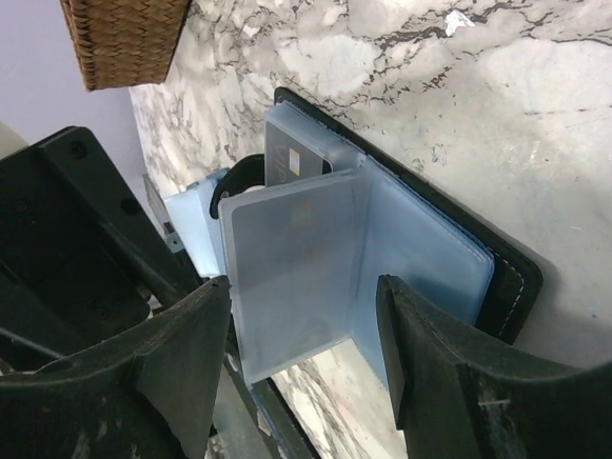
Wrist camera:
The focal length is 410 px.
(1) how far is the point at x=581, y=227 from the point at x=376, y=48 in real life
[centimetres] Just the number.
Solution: 8.9
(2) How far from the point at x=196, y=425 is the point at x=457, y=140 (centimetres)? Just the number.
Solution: 10.8
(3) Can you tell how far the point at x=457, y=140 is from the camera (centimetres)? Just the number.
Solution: 12.2
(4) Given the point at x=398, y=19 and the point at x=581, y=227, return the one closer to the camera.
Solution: point at x=581, y=227
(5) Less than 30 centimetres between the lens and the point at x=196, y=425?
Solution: yes
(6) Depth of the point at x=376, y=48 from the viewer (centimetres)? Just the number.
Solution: 14.3
